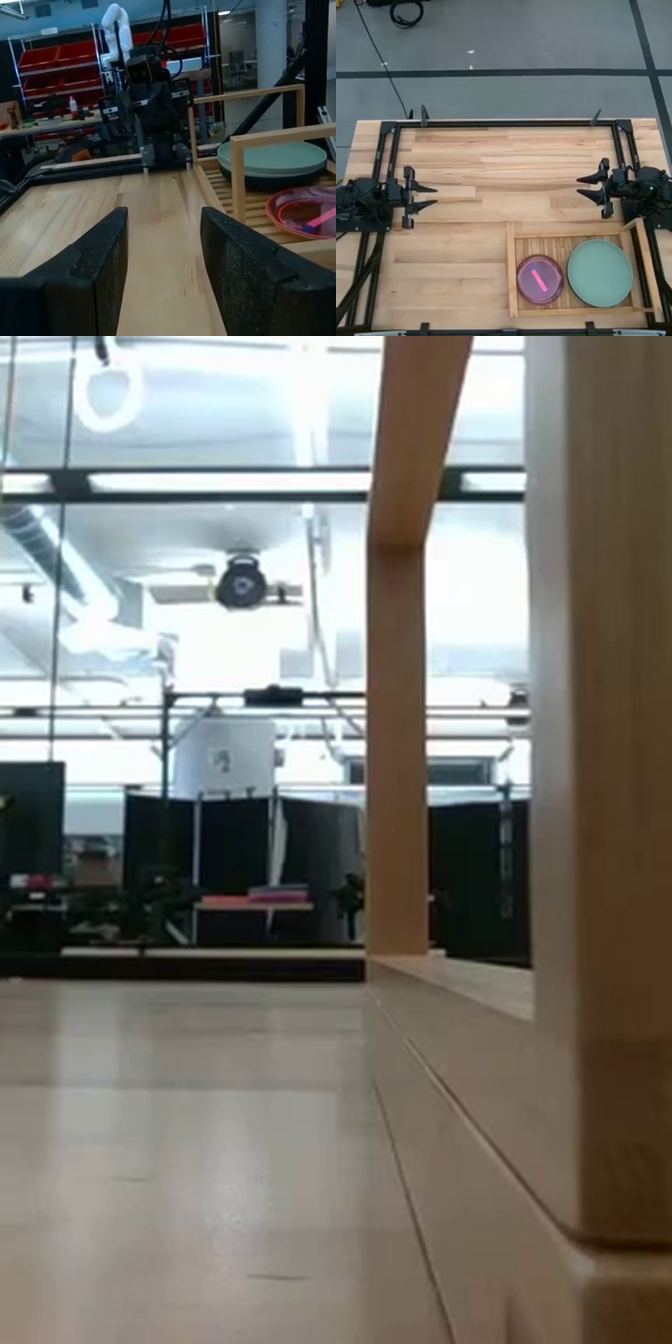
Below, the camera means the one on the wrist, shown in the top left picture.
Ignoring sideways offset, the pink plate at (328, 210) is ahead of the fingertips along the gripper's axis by 0.311 m.
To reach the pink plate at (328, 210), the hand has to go right.
